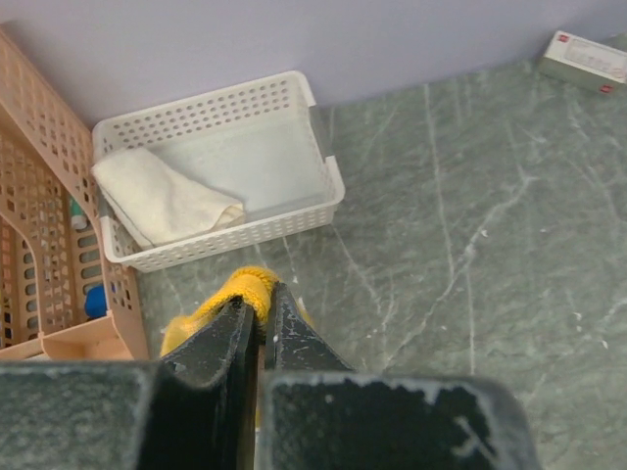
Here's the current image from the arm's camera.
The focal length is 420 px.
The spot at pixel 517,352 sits 21 inches from the camera.
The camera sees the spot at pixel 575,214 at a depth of 23 inches.
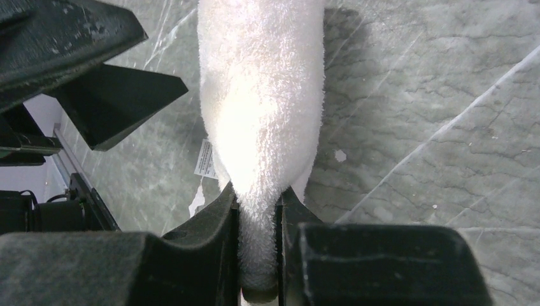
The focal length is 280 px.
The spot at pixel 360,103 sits 6 inches from the camera.
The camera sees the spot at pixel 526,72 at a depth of 4 inches.
